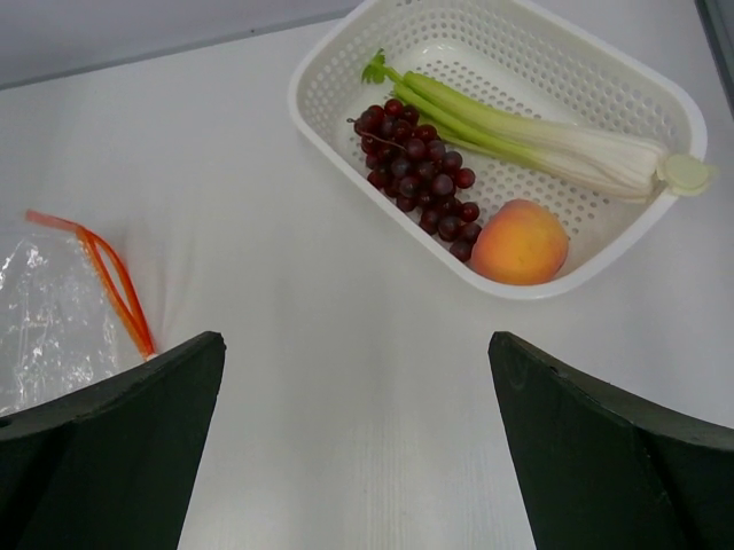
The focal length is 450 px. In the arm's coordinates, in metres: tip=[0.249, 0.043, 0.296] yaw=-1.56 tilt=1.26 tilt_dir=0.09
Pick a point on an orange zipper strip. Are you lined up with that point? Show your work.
Orange zipper strip: at (133, 320)
Spot straight below the gripper: (431, 413)
Offset right in the picture ≈ -0.323 m
Offset up in the picture ≈ 0.104 m
Picture right, in the arm's axes = (cos(yaw), sin(yaw)) = (cos(-1.56), sin(-1.56)) = (0.011, -1.000)
Picture up, in the arm's axes = (-sin(yaw), cos(yaw)) = (1.000, 0.011)
Move = offset right · picture right + offset up · picture up = -0.323 · (0.011, -1.000) + 0.104 · (1.000, 0.011) = (0.100, 0.324) m
New position = tip + move = (0.249, 0.043) + (0.100, 0.324) = (0.349, 0.367) m
Length of the move = √(0.100² + 0.324²) = 0.339 m
Lined up (within 0.02 m)? 0.339 ≥ 0.02, so no
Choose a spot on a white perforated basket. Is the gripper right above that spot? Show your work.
White perforated basket: at (513, 56)
Spot straight below the gripper: (431, 413)
Offset right in the picture ≈ 0.109 m
Offset up in the picture ≈ 0.355 m
Picture right, in the arm's axes = (cos(yaw), sin(yaw)) = (cos(-1.56), sin(-1.56)) = (0.011, -1.000)
Picture up, in the arm's axes = (-sin(yaw), cos(yaw)) = (1.000, 0.011)
Move = offset right · picture right + offset up · picture up = 0.109 · (0.011, -1.000) + 0.355 · (1.000, 0.011) = (0.356, -0.105) m
New position = tip + move = (0.249, 0.043) + (0.356, -0.105) = (0.605, -0.062) m
Length of the move = √(0.356² + (-0.105)²) = 0.371 m
Lined up (within 0.02 m)? 0.371 ≥ 0.02, so no
